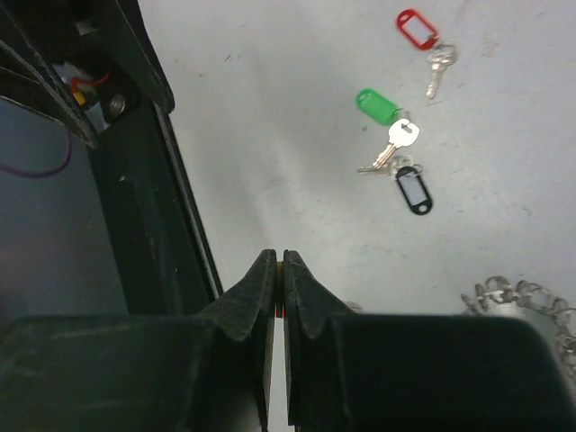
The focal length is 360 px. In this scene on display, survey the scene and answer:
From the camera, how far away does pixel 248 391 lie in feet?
0.196

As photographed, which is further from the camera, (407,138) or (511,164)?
(407,138)

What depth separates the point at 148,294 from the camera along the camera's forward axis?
46.6 cm

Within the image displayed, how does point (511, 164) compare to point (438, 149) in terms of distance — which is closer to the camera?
point (511, 164)

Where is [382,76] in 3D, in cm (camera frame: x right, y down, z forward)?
(9.6, -13.8, 35.2)

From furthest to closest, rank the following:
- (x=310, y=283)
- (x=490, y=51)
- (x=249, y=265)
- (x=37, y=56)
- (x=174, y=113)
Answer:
(x=174, y=113) → (x=249, y=265) → (x=490, y=51) → (x=37, y=56) → (x=310, y=283)

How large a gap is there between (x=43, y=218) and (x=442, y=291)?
599 mm

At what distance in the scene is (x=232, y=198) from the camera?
420 mm

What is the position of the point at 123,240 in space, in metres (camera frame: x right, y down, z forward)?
(-0.226, 0.036, 0.491)

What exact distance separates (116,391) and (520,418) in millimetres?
33

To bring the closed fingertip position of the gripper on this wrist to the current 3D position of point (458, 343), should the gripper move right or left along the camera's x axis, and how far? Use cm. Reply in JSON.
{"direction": "right", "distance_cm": 1.9}

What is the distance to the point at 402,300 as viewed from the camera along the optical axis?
0.332 m

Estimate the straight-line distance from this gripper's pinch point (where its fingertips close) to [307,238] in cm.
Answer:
22.9

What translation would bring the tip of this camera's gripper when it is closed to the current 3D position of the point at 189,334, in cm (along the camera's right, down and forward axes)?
(-0.6, -0.7, -11.6)

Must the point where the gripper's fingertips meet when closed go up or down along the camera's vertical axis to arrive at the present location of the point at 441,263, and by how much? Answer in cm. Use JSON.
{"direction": "down", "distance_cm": 2.5}

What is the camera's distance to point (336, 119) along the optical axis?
1.216 ft

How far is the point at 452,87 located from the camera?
12.77 inches

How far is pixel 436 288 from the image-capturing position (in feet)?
1.052

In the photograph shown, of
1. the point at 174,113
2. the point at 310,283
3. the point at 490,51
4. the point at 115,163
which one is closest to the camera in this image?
the point at 310,283

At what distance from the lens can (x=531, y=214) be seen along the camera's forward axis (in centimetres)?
29.3

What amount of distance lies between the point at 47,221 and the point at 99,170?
0.472ft

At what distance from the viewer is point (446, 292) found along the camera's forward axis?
31.7 centimetres

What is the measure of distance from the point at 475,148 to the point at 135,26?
0.927ft

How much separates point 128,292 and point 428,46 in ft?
1.526

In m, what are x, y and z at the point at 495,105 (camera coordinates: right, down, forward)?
(0.184, -0.096, 0.308)

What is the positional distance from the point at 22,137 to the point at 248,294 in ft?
2.315

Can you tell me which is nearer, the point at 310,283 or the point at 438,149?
the point at 310,283
